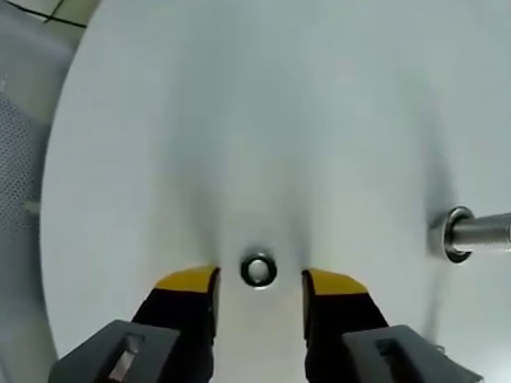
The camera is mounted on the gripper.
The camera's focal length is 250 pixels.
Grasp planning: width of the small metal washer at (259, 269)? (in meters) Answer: 0.019 m
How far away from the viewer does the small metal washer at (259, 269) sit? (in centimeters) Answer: 12.2 cm
